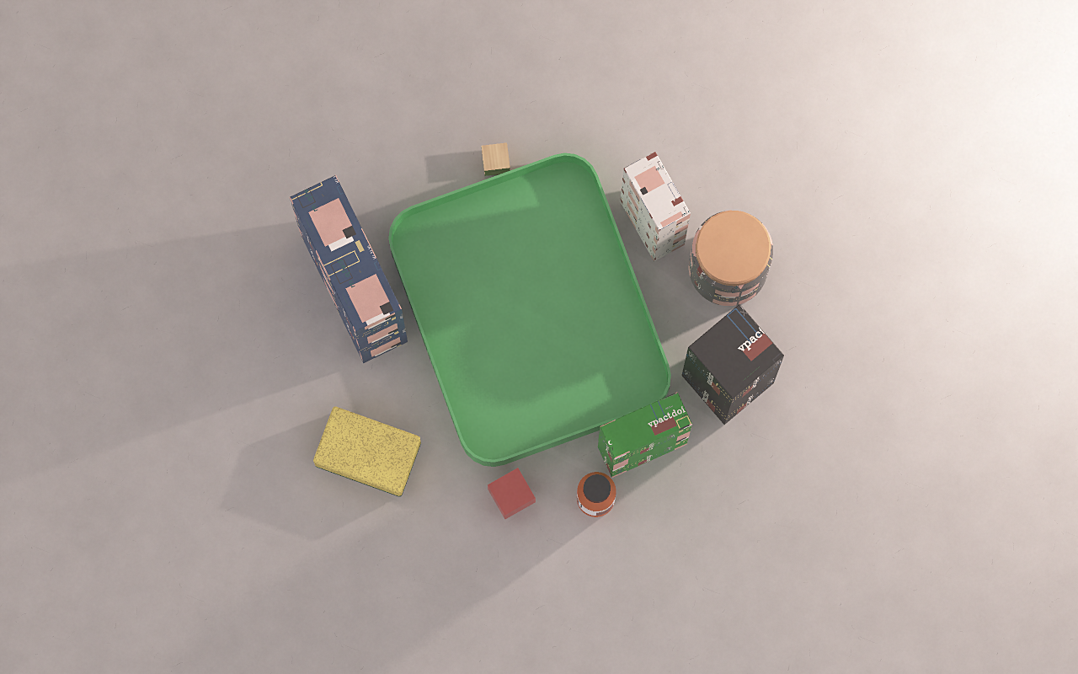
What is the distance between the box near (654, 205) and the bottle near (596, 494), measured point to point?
approximately 0.32 m
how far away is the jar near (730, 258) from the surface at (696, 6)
approximately 0.34 m
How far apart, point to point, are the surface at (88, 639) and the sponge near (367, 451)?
approximately 0.37 m
